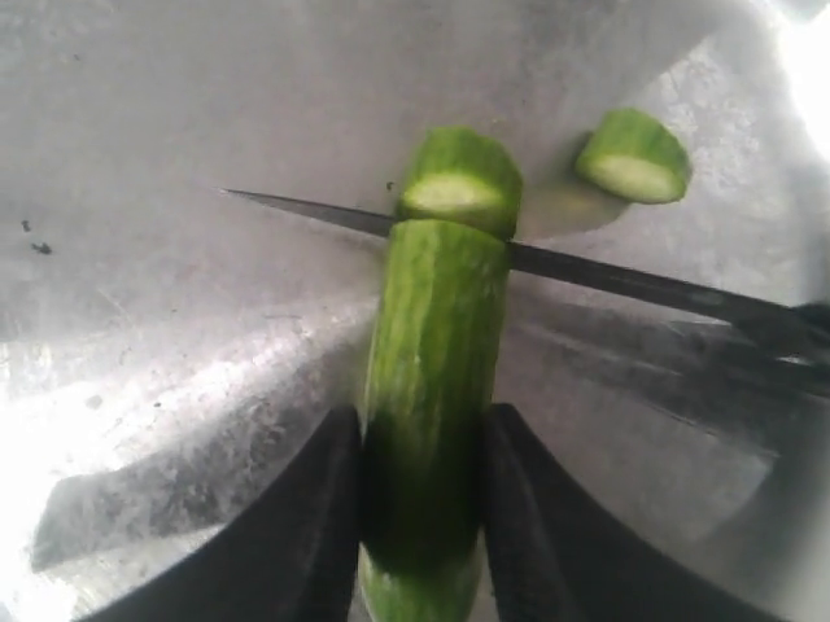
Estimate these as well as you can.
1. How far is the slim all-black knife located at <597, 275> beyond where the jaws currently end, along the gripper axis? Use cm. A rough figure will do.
4 centimetres
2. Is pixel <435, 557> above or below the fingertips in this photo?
below
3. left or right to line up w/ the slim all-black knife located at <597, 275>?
right
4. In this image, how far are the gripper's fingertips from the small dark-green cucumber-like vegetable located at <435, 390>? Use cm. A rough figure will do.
2 centimetres
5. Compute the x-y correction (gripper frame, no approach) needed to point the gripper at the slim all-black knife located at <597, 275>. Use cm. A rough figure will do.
4 centimetres to the right and 2 centimetres up
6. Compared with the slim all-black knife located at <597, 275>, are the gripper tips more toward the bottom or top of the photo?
bottom
